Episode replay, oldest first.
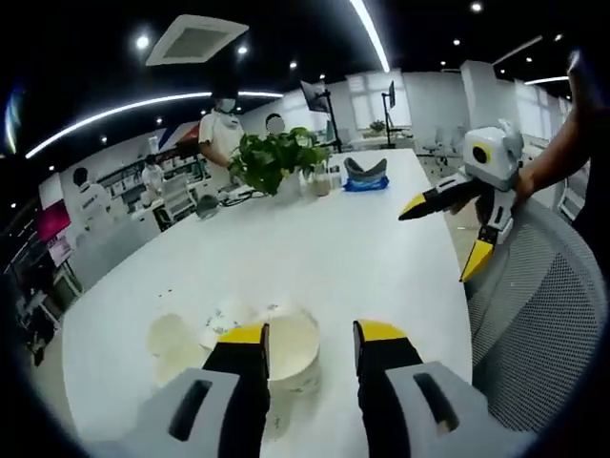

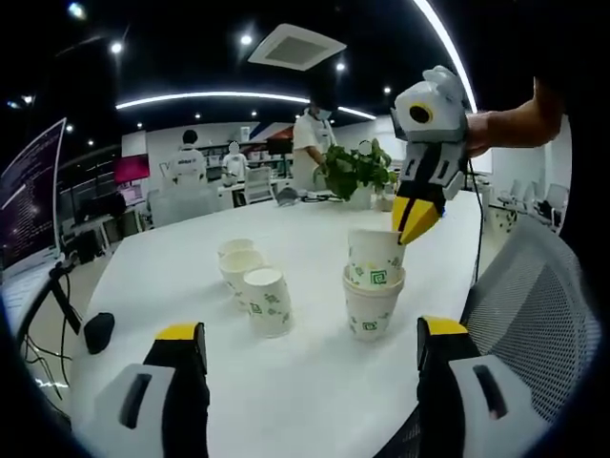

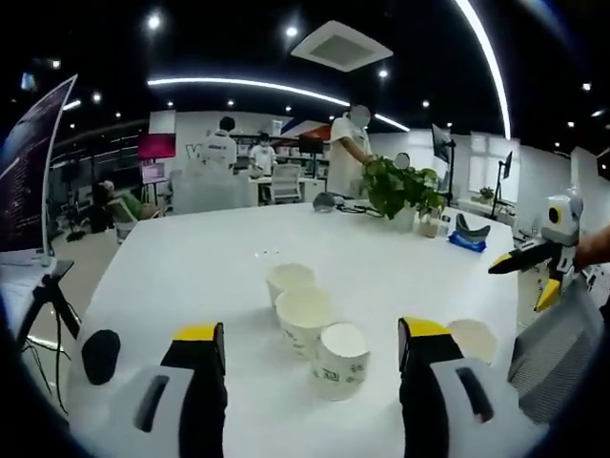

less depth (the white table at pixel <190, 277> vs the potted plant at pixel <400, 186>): the white table
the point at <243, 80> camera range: 2.79 metres
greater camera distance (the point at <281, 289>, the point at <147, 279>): the point at <147, 279>
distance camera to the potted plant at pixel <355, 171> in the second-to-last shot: 0.82 metres
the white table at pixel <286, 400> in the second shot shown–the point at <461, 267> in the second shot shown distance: 0.43 metres
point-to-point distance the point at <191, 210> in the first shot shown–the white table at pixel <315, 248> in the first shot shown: 2.89 metres
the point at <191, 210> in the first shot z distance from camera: 2.69 metres
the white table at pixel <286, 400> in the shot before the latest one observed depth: 0.15 metres
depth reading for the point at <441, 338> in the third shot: 0.07 metres
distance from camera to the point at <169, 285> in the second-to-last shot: 0.37 metres
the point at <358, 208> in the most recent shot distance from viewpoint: 1.15 metres
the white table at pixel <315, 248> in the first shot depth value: 0.46 metres
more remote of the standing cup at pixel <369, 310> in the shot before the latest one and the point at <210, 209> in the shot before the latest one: the point at <210, 209> in the shot before the latest one
